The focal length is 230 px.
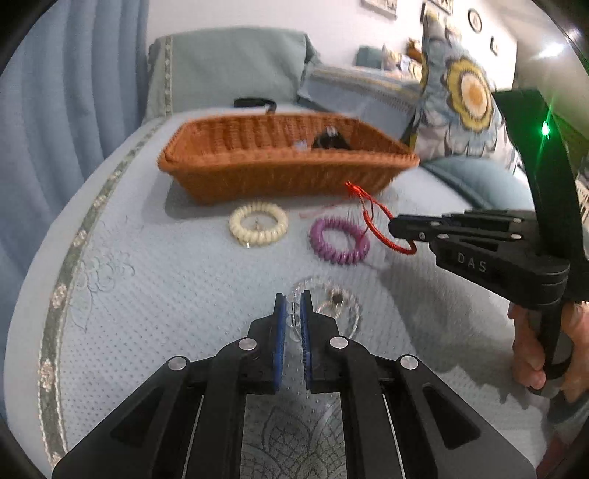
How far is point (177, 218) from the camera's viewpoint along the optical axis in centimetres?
21.2

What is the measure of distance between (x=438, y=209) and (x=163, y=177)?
403mm

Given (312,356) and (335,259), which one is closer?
(312,356)

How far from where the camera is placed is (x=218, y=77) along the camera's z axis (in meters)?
0.800

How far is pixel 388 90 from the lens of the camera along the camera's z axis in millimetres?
497

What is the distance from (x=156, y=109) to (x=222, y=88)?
0.326 meters

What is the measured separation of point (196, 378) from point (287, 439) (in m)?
0.070

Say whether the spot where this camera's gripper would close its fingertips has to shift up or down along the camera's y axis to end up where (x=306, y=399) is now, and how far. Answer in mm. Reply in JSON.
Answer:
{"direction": "down", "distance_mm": 53}

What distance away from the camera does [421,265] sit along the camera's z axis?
188mm

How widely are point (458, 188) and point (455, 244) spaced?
394 mm

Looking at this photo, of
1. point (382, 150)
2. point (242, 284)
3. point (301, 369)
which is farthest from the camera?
point (382, 150)

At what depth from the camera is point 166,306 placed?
0.140 meters

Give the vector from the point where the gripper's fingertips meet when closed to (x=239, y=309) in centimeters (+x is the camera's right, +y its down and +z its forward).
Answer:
(-3.7, 1.0, 1.6)

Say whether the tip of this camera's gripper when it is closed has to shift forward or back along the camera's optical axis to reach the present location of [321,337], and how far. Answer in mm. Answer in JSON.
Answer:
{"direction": "back", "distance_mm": 46}

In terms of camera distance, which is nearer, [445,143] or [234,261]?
[234,261]

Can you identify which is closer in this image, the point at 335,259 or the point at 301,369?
the point at 301,369

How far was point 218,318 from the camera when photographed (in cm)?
13.9

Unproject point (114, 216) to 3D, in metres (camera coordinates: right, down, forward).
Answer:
(-0.220, -0.033, 0.212)

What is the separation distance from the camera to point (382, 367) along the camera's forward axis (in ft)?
0.220

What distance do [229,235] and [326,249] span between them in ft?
0.286

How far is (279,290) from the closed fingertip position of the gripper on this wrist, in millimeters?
32

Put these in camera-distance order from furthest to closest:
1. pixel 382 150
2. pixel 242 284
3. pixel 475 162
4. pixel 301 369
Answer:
1. pixel 475 162
2. pixel 382 150
3. pixel 242 284
4. pixel 301 369

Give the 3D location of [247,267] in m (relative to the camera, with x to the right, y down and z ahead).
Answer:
(-0.036, 0.018, 0.174)

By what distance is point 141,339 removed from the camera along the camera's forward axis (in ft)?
0.389

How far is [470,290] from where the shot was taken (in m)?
0.167

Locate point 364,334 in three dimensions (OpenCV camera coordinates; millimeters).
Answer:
(47, 61, 138)

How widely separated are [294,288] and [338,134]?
213 millimetres
